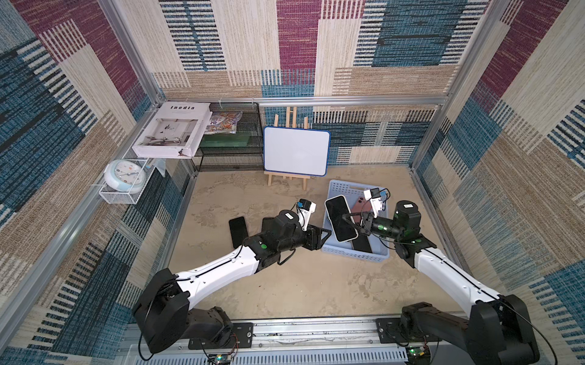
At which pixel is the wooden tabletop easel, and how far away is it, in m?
(293, 110), 0.987 m
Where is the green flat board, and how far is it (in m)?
(242, 139), 1.029 m
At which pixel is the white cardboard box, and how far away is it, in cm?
(176, 129), 76.6 cm
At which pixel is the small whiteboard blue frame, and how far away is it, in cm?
(304, 145), 139.2 cm
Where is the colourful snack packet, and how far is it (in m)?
(225, 123), 0.858 m
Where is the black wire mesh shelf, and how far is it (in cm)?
(242, 151), 117.0 cm
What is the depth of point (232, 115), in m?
0.940
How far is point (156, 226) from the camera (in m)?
0.933
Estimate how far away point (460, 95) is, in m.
0.920
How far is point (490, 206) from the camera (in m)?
0.789
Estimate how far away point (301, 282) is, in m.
0.856
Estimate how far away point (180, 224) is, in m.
1.023
